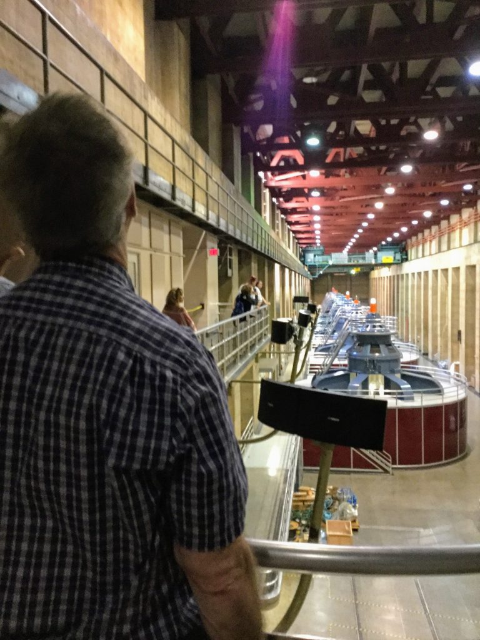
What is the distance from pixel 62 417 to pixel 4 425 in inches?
4.9

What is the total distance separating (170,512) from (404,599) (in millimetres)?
8340

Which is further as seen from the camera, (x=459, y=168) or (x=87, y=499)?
(x=459, y=168)

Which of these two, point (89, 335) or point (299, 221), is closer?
point (89, 335)

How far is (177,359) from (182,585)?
0.46 metres

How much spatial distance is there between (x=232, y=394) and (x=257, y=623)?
28.7ft

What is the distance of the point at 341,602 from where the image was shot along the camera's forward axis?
24.4 ft

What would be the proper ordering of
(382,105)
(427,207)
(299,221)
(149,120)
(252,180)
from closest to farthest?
1. (149,120)
2. (382,105)
3. (252,180)
4. (427,207)
5. (299,221)

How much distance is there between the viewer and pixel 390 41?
9258mm

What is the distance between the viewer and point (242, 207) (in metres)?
14.4

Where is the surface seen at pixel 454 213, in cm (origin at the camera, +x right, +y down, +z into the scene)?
(1107, -551, 2444)

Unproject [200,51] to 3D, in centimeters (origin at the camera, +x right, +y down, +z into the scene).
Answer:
(-91, -612, 1078)

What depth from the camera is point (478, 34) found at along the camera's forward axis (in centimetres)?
909

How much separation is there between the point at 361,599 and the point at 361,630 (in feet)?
2.75

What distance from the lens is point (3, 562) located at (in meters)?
0.84

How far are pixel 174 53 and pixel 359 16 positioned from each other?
163 inches

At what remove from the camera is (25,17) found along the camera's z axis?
162 inches

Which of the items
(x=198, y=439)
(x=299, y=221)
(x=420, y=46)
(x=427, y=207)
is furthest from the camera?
(x=299, y=221)

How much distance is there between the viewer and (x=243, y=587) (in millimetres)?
864

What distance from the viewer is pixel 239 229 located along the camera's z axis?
13180 millimetres

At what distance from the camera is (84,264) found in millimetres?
869

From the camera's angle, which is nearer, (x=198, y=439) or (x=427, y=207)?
(x=198, y=439)

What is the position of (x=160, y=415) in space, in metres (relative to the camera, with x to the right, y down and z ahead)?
(-0.13, 0.16, 0.77)
